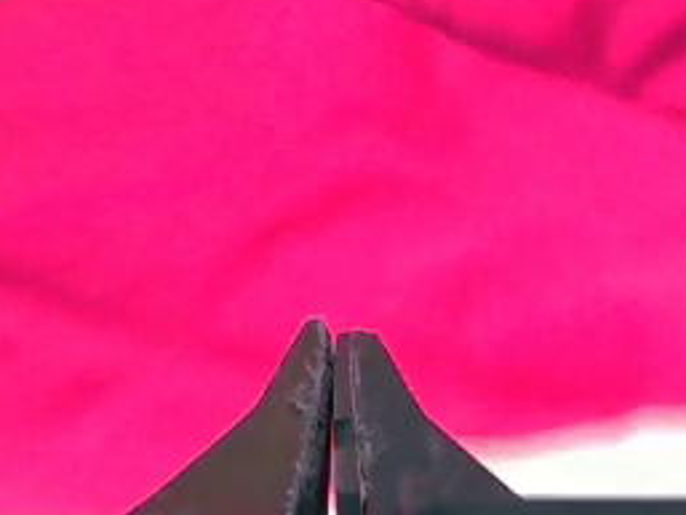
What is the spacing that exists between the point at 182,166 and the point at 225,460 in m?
0.216

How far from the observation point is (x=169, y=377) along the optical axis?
1.045ft

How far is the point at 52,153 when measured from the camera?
0.973 ft

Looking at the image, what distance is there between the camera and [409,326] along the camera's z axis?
1.075 ft

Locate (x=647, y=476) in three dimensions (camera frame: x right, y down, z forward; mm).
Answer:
(106, 76, 364)

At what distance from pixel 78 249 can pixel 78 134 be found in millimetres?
34

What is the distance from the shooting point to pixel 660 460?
1.192ft

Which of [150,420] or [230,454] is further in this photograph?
[150,420]

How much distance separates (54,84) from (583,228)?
16.5cm

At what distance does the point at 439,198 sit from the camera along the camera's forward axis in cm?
31.9

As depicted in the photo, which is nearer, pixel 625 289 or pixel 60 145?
pixel 60 145

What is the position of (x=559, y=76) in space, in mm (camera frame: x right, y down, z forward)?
(65, -55, 313)

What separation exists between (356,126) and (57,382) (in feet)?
0.383

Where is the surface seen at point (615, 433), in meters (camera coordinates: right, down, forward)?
(0.093, 0.060, 0.357)

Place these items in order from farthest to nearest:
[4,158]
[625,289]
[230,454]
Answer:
[625,289] → [4,158] → [230,454]

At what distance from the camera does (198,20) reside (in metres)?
0.292

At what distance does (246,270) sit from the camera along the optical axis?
0.315 metres

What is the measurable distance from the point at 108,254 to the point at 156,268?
14mm

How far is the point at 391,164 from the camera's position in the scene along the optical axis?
0.314 meters

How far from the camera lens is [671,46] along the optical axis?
316mm

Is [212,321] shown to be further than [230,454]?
Yes

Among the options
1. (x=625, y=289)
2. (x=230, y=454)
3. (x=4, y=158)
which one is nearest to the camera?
(x=230, y=454)

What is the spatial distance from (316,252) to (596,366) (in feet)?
0.336
